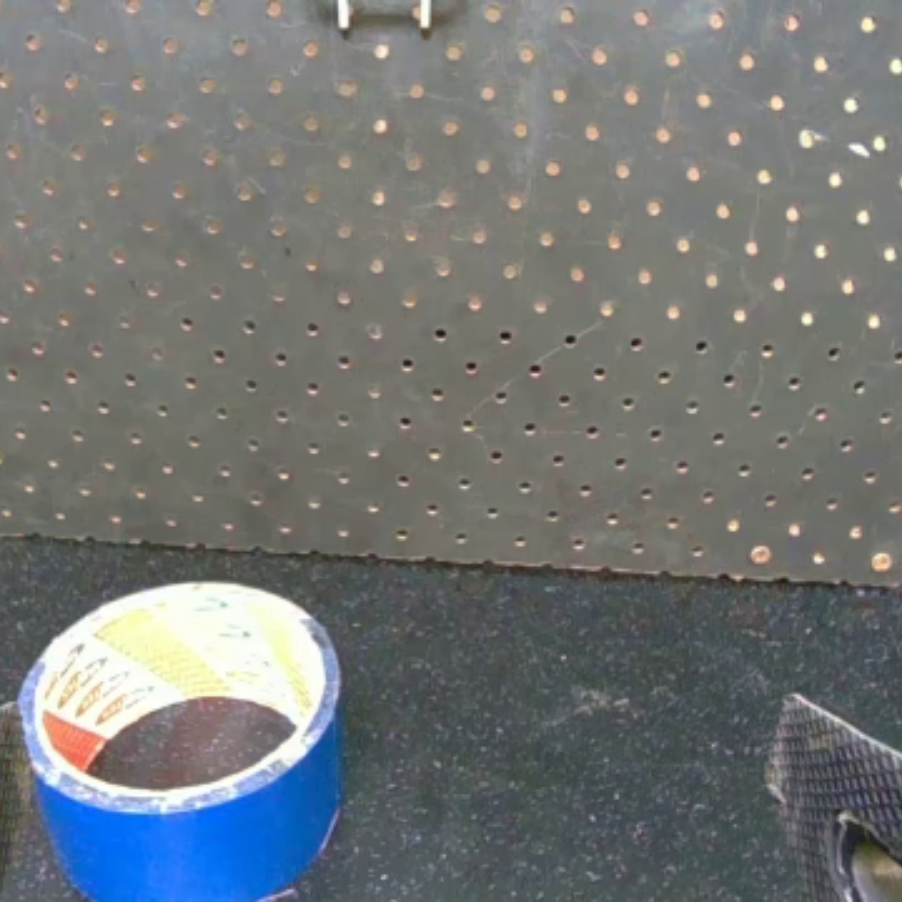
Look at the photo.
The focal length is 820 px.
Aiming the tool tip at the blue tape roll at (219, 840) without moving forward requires 5 cm to the left and 11 cm down.
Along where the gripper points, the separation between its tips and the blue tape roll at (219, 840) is 7 cm.
